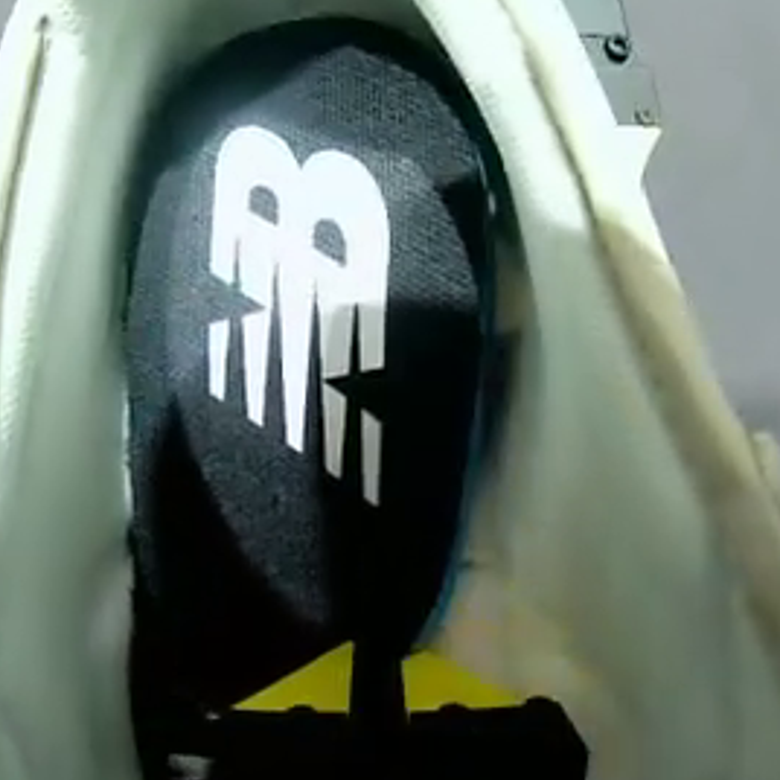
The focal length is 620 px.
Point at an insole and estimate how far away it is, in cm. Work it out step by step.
Position in the image: (315, 190)
Edge pixels: (128, 381), (480, 398)
Size in the image = sqrt((480 - 128)^2 + (398 - 381)^2) = 352 px
Physical size: about 5.9 cm
Distance from the camera = focal length * physical size / size in the image = 620 * 5.9 / 352 = 10.4 cm
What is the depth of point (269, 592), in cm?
10.4
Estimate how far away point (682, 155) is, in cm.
13.8
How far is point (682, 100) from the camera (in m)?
0.140
